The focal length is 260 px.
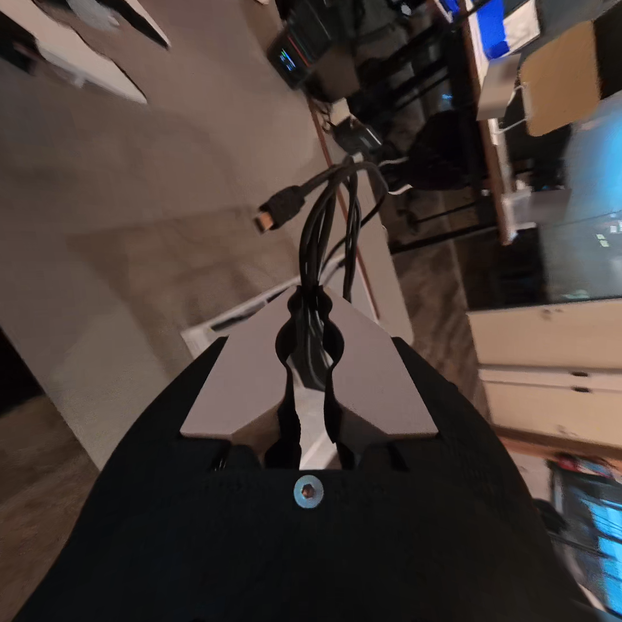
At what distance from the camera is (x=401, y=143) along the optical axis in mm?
2720

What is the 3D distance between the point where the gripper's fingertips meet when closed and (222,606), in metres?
0.129

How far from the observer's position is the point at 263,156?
461 millimetres

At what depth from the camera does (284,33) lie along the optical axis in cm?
45.7

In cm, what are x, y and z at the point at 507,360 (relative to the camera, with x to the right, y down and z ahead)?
(290.9, 73.5, 385.8)

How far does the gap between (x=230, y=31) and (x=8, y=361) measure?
59.8 cm

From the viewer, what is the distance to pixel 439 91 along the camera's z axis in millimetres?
3178

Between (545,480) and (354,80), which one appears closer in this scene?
(354,80)

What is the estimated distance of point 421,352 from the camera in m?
2.610

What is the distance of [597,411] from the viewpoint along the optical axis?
3.426 m

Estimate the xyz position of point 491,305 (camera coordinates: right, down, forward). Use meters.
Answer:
(2.566, -0.080, 3.702)

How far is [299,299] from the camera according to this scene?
0.416ft

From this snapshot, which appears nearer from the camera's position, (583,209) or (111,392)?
(111,392)

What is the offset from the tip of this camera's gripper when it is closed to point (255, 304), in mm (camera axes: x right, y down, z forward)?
(-66, 6, 154)

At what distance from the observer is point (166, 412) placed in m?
0.070

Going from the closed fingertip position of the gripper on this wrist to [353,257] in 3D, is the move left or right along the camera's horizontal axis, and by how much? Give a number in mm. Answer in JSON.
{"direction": "right", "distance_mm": 27}

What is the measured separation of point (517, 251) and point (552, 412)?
7.961 ft

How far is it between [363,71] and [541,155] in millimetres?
1383

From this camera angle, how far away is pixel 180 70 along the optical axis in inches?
14.52

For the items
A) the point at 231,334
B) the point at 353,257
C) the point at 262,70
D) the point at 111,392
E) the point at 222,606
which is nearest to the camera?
the point at 222,606

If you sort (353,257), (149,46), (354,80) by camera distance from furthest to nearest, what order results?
(354,80) → (149,46) → (353,257)

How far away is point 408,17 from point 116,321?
215.9 centimetres

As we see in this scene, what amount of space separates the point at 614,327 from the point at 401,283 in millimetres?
2741

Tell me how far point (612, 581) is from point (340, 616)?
18.570 ft

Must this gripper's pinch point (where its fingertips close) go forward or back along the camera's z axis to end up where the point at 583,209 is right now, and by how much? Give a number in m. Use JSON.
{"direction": "forward", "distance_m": 2.624}

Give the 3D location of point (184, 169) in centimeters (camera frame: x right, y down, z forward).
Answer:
(-17.4, -19.5, 36.0)

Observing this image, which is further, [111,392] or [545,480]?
[545,480]
